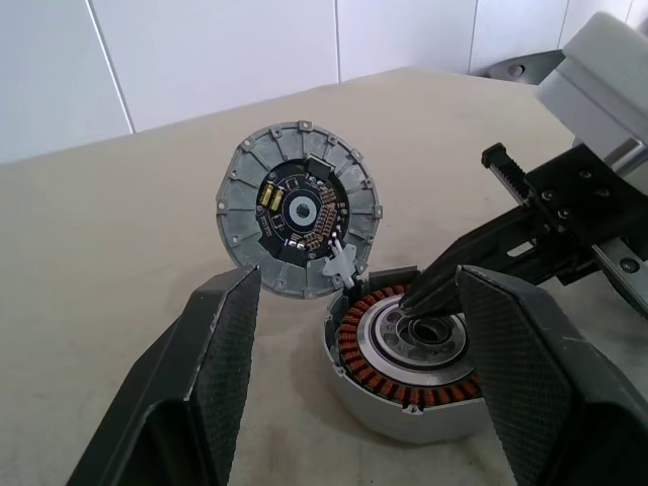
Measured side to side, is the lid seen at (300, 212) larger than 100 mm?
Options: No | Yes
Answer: No
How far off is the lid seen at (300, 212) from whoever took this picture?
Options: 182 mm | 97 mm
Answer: 182 mm
